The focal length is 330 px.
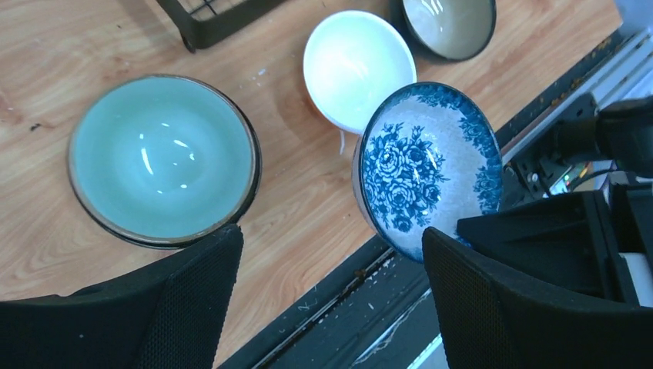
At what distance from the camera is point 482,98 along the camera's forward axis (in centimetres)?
43.7

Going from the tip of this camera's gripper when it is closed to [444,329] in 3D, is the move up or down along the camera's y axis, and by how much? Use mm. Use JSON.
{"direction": "down", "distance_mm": 32}

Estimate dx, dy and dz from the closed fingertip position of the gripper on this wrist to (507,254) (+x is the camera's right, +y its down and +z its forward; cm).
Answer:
(10.8, 2.2, 5.3)

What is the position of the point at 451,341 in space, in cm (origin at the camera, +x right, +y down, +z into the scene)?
(4.0, 5.2, 11.1)

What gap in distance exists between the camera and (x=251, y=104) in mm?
328

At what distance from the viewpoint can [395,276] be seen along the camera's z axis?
38.4 centimetres

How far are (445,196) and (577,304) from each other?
201 millimetres

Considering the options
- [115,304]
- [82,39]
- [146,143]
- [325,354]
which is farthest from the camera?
[325,354]

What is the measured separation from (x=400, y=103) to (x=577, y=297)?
0.173 metres

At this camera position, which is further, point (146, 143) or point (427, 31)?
point (427, 31)

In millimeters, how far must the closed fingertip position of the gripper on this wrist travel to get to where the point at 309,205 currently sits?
201

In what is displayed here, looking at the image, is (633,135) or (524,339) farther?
(633,135)

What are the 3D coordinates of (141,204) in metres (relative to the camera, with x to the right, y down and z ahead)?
(-0.145, 0.012, 0.251)

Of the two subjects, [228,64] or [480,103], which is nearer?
[228,64]

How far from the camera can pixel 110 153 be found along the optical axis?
0.785 feet

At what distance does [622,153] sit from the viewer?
0.384 metres

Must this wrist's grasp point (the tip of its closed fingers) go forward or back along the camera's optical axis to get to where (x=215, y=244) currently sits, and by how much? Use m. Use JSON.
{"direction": "back", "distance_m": 0.033}

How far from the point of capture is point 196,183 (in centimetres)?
27.3

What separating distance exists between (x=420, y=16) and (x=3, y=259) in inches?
18.02

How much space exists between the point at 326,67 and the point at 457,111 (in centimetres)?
15.2

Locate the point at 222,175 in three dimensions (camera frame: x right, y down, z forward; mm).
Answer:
(-89, -10, 268)

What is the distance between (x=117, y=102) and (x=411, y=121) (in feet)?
0.683

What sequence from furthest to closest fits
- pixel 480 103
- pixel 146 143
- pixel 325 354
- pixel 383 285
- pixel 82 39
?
1. pixel 480 103
2. pixel 383 285
3. pixel 325 354
4. pixel 82 39
5. pixel 146 143

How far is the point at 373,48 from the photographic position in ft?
1.104

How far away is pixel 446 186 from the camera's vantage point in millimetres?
259

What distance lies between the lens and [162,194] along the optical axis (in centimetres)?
26.4

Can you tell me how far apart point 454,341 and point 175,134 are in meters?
0.244
